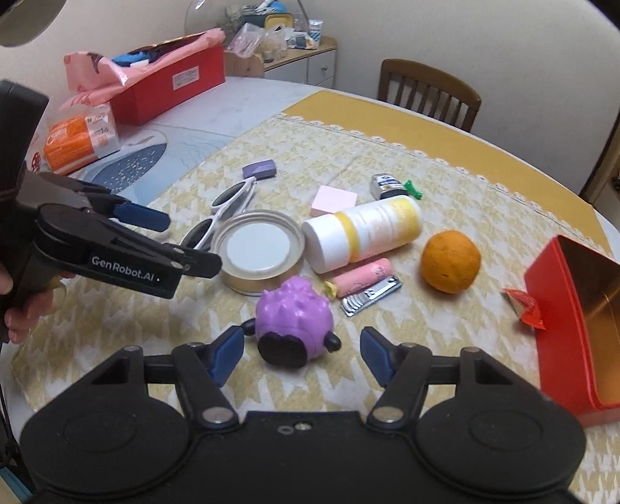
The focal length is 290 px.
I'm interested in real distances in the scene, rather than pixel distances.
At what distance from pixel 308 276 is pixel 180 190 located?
191 millimetres

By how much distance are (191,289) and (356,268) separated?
14.2cm

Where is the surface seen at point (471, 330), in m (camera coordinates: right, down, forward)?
(0.143, 0.056, 0.214)

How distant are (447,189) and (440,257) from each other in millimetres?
180

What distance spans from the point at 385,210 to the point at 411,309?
8.5 centimetres

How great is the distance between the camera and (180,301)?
0.22 meters

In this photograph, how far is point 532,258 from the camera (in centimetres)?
27.2

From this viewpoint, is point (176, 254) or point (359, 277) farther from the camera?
point (359, 277)

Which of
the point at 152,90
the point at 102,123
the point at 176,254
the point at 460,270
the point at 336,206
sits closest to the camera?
the point at 176,254

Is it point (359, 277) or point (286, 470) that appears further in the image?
point (359, 277)

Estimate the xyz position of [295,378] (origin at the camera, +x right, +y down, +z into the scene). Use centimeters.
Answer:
(-0.6, 7.8, 18.7)

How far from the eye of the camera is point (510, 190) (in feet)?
1.18

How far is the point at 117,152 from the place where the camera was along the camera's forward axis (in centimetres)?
38.9

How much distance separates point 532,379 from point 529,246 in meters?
0.18

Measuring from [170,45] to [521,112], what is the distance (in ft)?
4.06

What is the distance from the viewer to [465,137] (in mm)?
460

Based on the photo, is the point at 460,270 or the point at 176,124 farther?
the point at 176,124

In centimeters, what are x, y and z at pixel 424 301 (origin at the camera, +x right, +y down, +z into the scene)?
(10.3, 3.2, 23.1)

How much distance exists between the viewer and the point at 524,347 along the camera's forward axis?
201 mm

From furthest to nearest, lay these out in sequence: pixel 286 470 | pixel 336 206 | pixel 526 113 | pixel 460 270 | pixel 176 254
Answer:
pixel 526 113, pixel 336 206, pixel 460 270, pixel 176 254, pixel 286 470

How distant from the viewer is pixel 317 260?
0.750ft

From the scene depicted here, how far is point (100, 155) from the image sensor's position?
0.37 meters

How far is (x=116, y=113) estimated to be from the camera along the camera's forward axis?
1.454 ft
